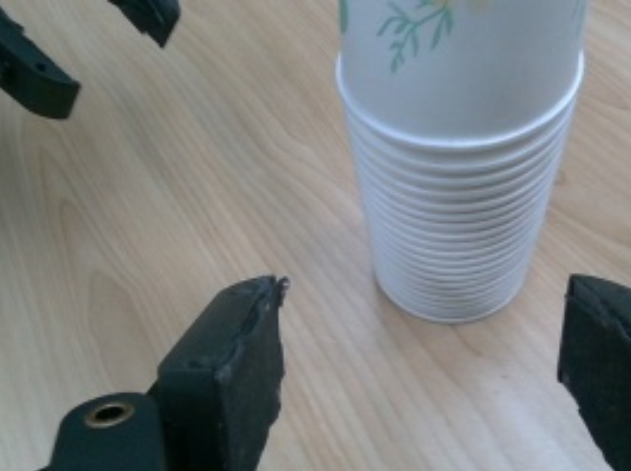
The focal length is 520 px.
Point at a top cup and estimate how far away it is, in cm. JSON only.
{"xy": [460, 65], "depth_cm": 11.4}
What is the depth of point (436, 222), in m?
0.16
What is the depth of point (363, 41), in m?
0.13
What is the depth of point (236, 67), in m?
0.33
